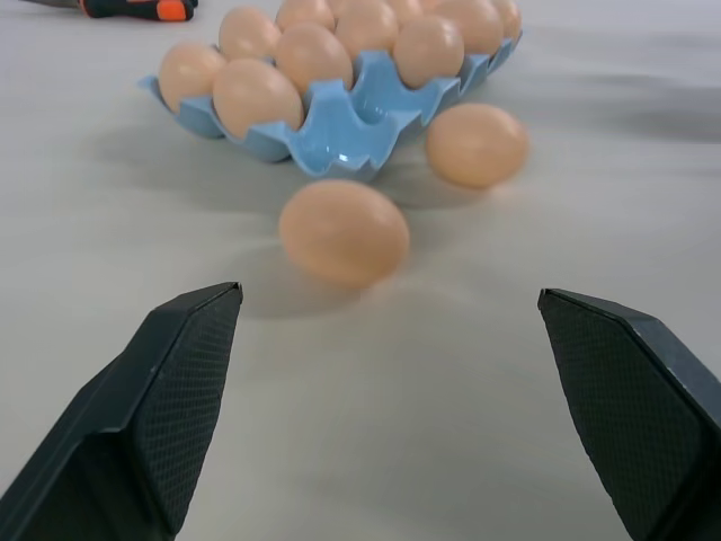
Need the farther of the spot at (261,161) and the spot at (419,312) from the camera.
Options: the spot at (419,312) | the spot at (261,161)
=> the spot at (261,161)
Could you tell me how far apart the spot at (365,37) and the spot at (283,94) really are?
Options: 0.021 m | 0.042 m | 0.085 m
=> 0.085 m
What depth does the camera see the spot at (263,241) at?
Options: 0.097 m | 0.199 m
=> 0.199 m
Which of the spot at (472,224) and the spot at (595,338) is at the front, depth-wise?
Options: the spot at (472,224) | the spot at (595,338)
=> the spot at (595,338)
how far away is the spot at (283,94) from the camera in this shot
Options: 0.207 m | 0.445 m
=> 0.207 m
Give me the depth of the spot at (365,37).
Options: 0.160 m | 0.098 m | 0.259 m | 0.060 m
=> 0.259 m
